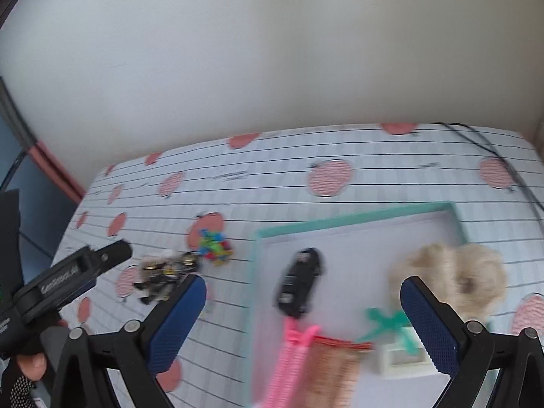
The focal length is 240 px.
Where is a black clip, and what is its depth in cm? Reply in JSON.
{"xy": [301, 282], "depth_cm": 22.2}
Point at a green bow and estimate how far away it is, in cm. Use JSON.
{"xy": [389, 322], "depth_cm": 17.3}
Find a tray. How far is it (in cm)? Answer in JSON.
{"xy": [259, 244], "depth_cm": 27.0}
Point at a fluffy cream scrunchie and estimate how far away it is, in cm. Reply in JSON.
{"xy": [457, 278], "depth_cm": 16.8}
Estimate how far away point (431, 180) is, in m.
0.282
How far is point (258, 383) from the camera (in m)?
0.187
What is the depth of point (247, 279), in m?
0.269
